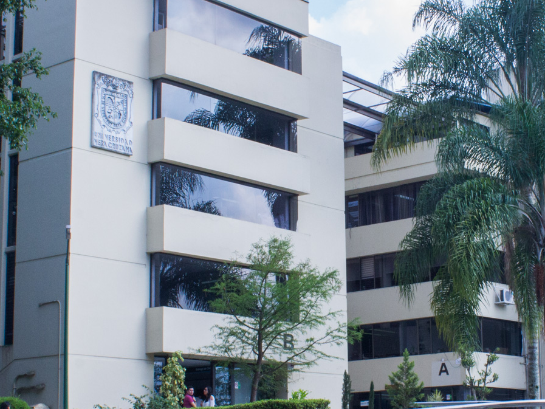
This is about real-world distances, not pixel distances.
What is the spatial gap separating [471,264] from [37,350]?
43.0ft

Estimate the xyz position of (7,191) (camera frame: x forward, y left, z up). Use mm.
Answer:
(31086, 7944, 367)

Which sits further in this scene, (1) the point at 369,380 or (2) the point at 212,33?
(1) the point at 369,380

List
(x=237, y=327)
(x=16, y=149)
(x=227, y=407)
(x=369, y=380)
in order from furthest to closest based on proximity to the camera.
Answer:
(x=369, y=380)
(x=237, y=327)
(x=16, y=149)
(x=227, y=407)

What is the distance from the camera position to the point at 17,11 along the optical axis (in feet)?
69.1

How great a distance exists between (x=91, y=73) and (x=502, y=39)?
11.8 metres

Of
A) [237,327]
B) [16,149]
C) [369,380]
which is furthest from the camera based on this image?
[369,380]

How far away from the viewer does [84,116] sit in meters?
29.2

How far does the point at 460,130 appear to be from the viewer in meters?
23.8

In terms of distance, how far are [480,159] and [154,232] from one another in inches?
417

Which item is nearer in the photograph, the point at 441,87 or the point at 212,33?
the point at 441,87

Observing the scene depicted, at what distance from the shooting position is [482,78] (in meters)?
25.7

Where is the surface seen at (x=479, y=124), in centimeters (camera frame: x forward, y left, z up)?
(2450, -514, 198)

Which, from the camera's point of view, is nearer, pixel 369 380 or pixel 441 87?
pixel 441 87

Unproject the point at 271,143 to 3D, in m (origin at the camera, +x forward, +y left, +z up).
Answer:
(33.70, 0.00, 2.03)

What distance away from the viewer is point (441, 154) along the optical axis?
78.6 ft

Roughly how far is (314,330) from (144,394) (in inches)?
241

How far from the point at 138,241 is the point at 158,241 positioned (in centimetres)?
62

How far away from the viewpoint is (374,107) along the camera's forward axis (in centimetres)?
4225

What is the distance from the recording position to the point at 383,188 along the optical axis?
140 ft

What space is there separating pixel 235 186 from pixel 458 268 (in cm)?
1172

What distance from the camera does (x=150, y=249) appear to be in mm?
29804

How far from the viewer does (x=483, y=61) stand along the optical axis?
2565 centimetres
